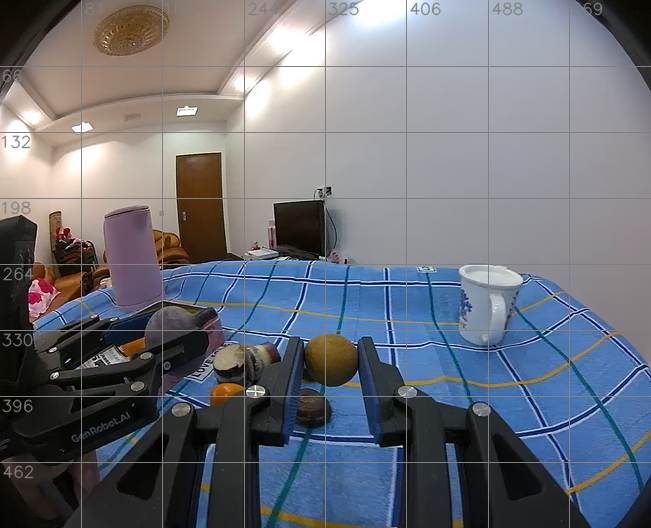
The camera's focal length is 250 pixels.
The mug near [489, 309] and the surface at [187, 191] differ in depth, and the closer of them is the mug near [489, 309].
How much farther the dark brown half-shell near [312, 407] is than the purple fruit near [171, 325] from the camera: 5.6 cm.
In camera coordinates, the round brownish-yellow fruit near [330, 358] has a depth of 10.8 cm.
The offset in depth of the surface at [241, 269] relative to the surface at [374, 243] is -115.9 cm.
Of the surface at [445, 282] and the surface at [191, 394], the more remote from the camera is the surface at [445, 282].
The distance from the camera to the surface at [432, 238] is 132.9 cm.
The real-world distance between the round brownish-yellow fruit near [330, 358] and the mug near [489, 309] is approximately 26.6 cm.
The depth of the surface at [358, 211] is 174.3 cm.
